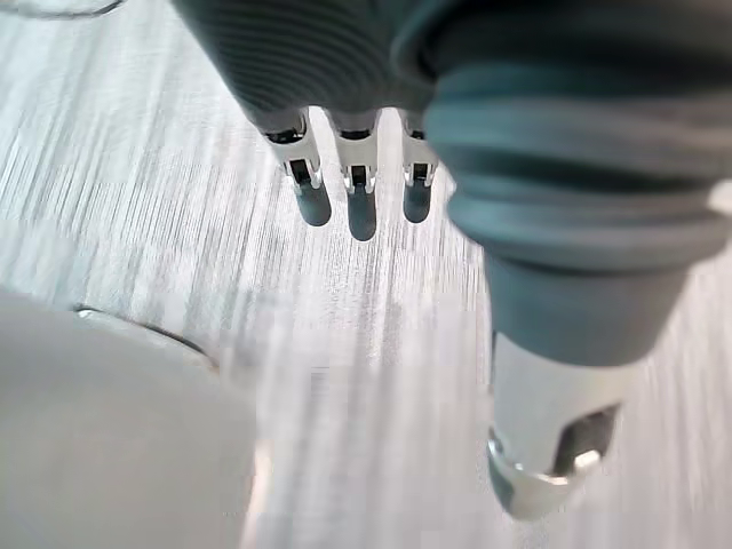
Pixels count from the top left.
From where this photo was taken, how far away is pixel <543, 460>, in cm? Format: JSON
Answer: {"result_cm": 8.6}
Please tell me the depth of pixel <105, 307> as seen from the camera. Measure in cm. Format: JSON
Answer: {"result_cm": 48.1}
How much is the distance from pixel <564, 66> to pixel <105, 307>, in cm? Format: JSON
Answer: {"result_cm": 59.7}
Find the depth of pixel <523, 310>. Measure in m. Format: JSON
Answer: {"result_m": 0.060}
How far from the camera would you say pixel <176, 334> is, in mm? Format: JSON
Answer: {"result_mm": 506}
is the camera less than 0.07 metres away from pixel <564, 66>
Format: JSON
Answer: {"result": true}
